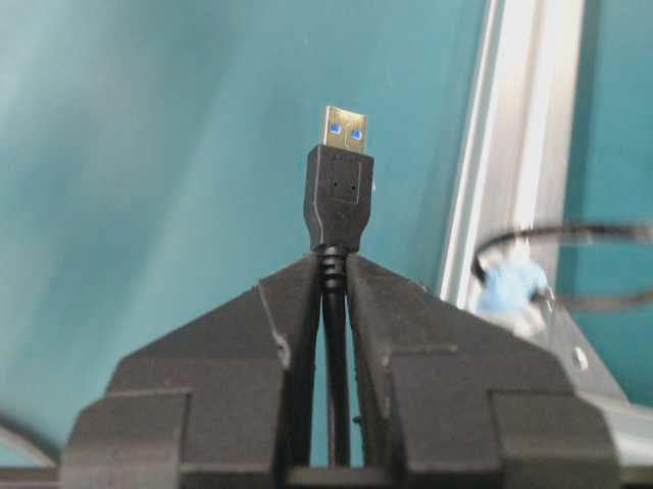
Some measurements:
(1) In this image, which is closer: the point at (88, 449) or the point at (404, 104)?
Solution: That would be the point at (88, 449).
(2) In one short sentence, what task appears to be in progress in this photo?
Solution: The gripper appears to be holding or manoeuvring a USB cable, possibly in order to plug it in.
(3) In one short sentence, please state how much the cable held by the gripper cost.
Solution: The price of the cable cannot be determined from the photo.
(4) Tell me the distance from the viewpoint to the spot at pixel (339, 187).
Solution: Somewhere near 164 mm.
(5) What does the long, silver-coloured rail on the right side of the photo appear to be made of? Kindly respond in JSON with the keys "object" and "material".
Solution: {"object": "silver-coloured rail", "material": "metal"}
